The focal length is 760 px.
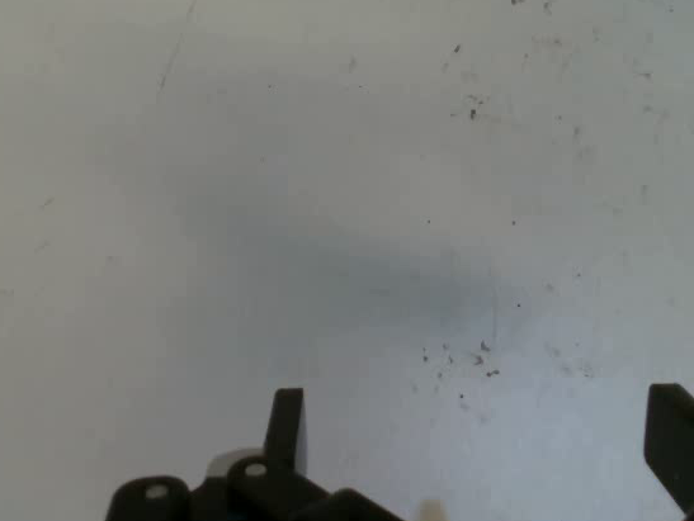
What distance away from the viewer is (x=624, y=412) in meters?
0.330

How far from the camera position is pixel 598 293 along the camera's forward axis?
0.348m

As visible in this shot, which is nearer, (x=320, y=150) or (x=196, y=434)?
(x=196, y=434)

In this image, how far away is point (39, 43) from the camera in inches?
15.64

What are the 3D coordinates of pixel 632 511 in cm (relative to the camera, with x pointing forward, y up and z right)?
(31.7, -10.3, 11.6)

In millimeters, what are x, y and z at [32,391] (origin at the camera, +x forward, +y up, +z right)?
(335, -58, -138)

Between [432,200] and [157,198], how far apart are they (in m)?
0.131

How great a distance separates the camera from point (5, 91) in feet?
1.272

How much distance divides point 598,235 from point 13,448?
0.276 metres

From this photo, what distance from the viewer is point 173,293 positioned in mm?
350

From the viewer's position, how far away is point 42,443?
32.7 cm

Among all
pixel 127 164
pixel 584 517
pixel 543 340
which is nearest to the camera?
pixel 584 517

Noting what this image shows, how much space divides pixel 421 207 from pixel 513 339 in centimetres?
7.5

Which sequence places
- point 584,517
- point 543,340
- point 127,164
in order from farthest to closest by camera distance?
point 127,164 > point 543,340 > point 584,517

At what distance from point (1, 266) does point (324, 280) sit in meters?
0.150

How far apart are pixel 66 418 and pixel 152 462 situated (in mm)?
43

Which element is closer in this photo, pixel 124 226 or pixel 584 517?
pixel 584 517

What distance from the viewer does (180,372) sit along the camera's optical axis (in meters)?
0.337

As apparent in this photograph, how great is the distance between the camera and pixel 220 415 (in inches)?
13.01

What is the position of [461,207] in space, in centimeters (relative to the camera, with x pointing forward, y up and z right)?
(36.3, 2.5, 5.4)

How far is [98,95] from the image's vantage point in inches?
15.22

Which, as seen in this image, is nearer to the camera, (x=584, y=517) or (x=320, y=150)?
(x=584, y=517)
